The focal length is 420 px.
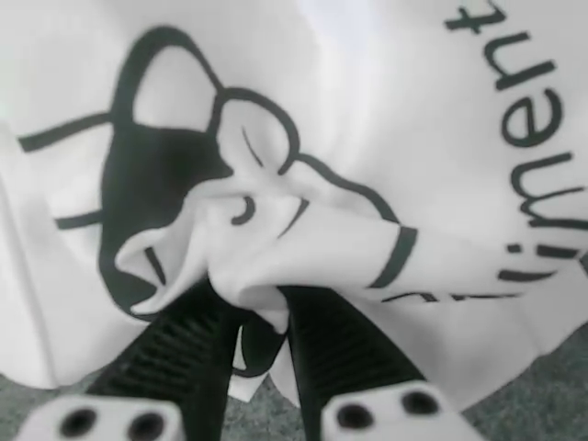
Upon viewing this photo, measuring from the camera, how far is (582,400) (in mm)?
136

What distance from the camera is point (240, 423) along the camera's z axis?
138mm

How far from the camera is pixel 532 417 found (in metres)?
0.138

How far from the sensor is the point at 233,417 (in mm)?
138

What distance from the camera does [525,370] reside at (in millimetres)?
134

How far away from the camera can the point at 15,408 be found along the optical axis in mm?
136

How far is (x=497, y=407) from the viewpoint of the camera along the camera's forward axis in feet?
0.450

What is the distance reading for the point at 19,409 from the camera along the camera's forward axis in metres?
0.136

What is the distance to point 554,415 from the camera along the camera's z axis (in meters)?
0.138

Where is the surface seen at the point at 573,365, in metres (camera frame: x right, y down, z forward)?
(0.091, 0.048, 0.133)
